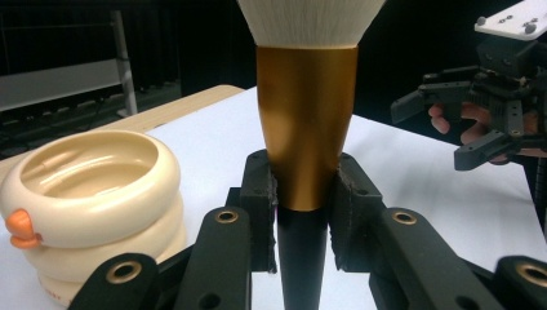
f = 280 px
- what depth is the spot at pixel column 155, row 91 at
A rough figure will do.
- Around 221 cm
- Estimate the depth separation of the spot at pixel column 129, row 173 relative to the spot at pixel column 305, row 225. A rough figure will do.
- Around 14 cm
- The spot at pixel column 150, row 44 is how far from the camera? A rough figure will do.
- Around 202 cm
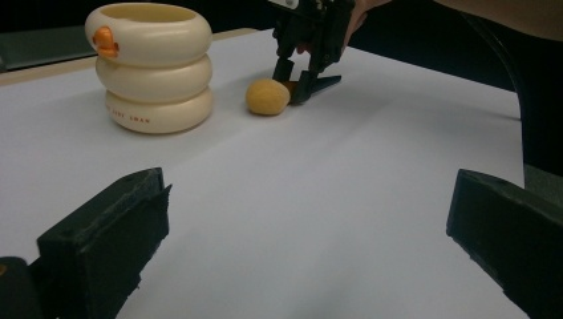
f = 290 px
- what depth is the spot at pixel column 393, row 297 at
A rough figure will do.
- Around 18 cm
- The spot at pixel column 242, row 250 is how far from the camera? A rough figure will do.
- Around 19 cm
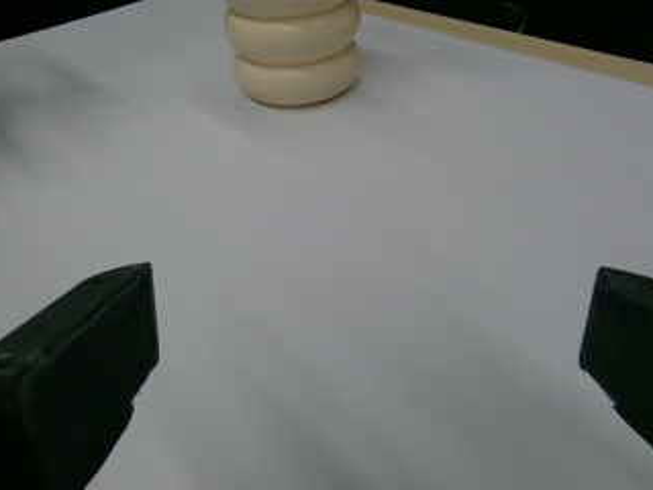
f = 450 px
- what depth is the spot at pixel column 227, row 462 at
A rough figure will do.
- Around 16 cm
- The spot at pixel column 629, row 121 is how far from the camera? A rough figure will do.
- Around 30 cm
